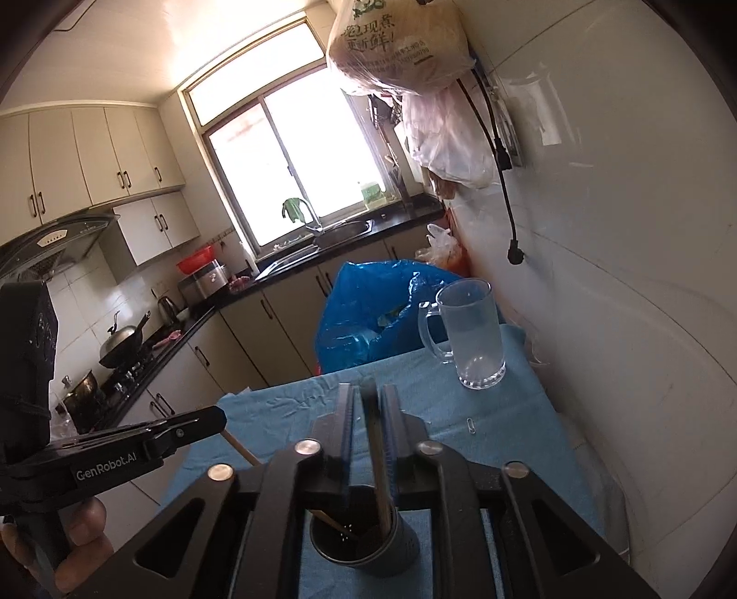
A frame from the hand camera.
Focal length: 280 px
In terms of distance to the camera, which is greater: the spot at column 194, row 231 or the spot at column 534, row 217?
spot at column 194, row 231

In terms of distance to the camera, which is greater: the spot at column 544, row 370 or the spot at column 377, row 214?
spot at column 377, row 214

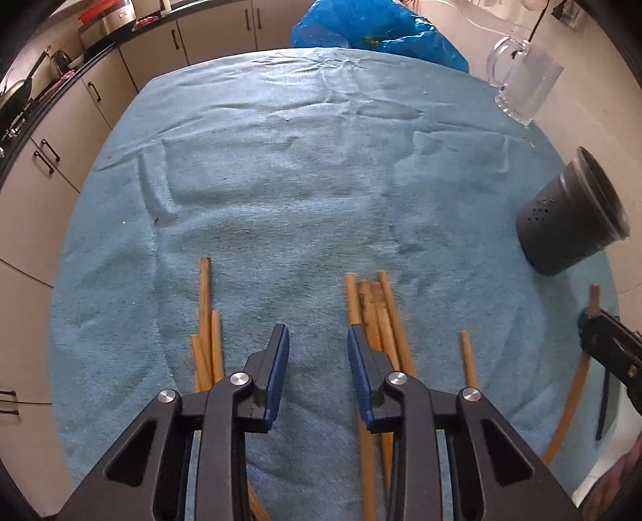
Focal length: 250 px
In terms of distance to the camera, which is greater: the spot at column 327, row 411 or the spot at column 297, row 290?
spot at column 297, row 290

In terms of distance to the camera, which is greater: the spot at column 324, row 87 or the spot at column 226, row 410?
spot at column 324, row 87

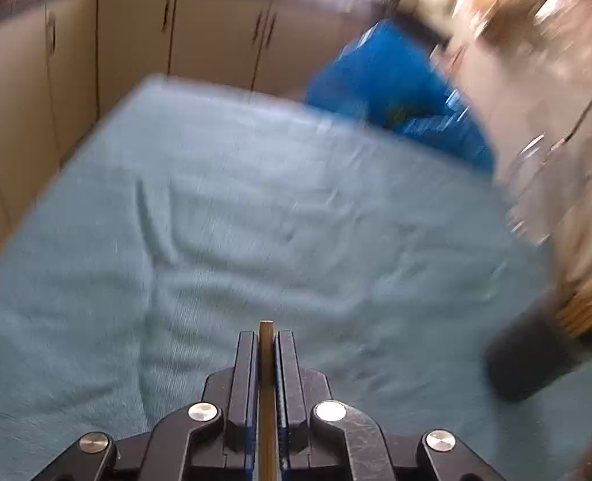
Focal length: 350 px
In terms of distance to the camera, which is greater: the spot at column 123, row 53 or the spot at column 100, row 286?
spot at column 123, row 53

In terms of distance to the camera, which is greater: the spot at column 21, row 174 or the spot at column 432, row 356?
spot at column 21, row 174

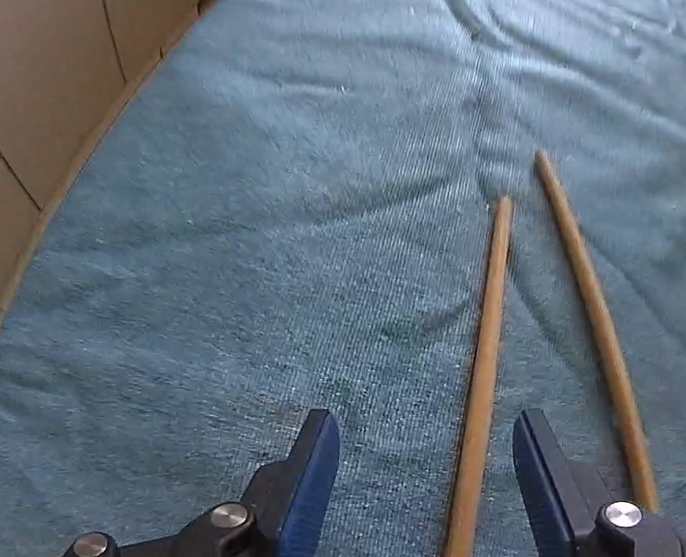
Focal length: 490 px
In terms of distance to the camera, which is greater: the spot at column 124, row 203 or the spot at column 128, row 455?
spot at column 124, row 203

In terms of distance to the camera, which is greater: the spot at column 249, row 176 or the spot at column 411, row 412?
spot at column 249, row 176

